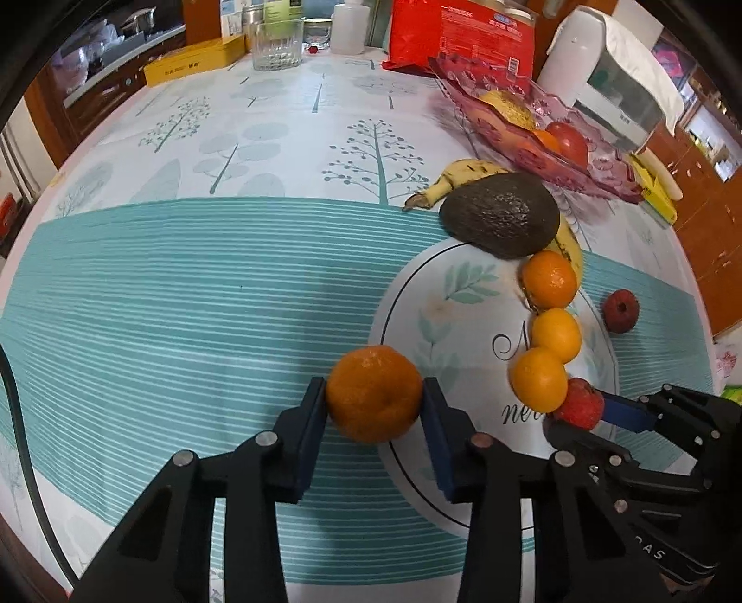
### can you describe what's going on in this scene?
a black gripper is reaching over a table covered with a teal and white patterned cloth, with an orange fruit between its jaws. more fruit sits to the right, and a second black gripper is over there too. bottles, a glass and a red package are at the back of the table.

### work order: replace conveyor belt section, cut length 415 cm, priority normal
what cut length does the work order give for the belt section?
the cut length given is 415 cm.

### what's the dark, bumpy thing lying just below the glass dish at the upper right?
an avocado

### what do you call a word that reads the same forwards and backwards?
it's called a palindrome.

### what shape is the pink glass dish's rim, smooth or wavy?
the rim is wavy, with a scalloped edge.

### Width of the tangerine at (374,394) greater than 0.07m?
no

